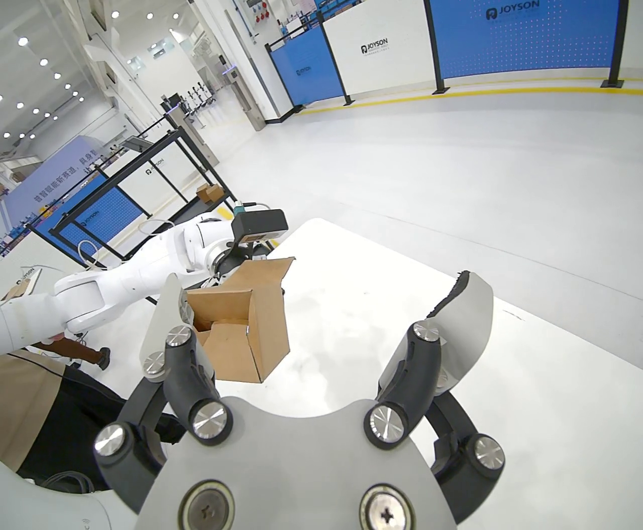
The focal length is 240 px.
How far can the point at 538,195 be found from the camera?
1253 millimetres

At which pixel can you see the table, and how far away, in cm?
(402,311), 49.9 cm

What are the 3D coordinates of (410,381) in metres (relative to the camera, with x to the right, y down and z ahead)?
(0.029, 0.036, 0.068)

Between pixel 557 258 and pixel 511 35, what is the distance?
2.06 metres

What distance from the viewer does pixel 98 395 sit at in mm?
693

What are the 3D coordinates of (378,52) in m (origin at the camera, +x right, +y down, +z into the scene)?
(0.793, -2.353, 2.618)

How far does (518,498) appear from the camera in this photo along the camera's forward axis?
10.30 inches

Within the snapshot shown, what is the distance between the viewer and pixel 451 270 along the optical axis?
1232 millimetres

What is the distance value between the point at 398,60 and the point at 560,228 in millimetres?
2524

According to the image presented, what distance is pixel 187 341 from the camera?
82 mm

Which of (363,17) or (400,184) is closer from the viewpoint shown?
(400,184)

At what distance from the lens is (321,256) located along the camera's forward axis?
2.367 feet

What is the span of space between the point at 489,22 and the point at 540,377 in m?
2.86

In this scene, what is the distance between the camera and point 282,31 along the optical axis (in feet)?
11.69

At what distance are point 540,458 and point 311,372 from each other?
37.9cm

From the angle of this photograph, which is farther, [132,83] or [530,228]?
[132,83]

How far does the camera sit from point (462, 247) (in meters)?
1.29

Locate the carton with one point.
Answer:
(251, 320)

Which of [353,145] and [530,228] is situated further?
[353,145]
